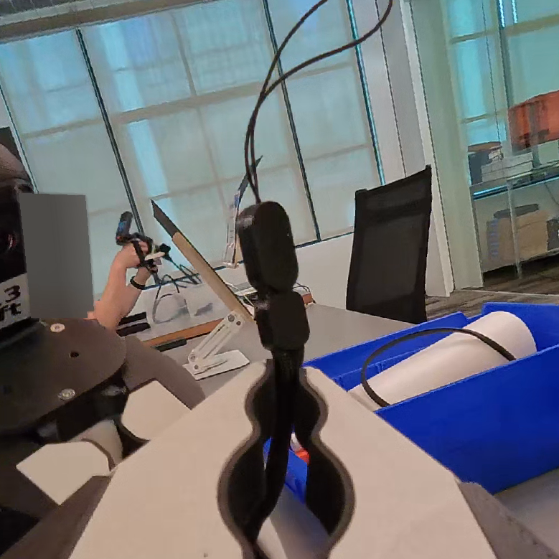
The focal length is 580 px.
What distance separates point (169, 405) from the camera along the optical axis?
226mm

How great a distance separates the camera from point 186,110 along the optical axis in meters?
5.386

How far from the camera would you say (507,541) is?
7.6 cm

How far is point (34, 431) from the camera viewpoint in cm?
21.4

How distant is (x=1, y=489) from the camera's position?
0.189 metres

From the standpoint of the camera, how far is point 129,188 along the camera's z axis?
5.260m

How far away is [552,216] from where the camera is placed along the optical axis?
5193mm

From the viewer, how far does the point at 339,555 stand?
73 mm
